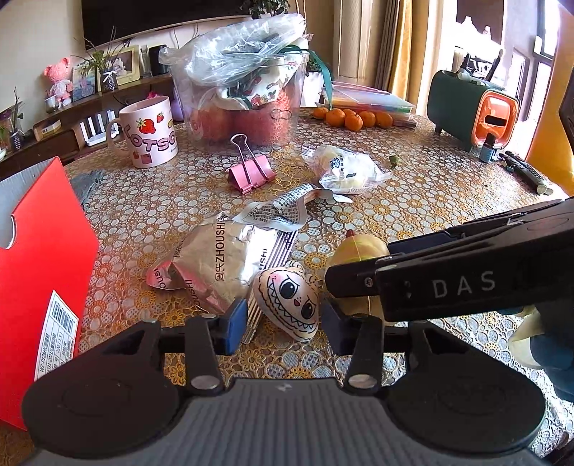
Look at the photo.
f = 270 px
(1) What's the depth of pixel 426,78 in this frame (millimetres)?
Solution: It's about 1268 mm away.
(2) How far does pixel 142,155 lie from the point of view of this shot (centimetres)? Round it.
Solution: That's 34 cm.
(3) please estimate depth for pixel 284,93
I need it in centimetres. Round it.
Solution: The depth is 36 cm.
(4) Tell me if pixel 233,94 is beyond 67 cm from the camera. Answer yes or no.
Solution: no
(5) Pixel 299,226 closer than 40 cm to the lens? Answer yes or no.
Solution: yes
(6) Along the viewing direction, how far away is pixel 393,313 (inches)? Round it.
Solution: I'd estimate 4 in.
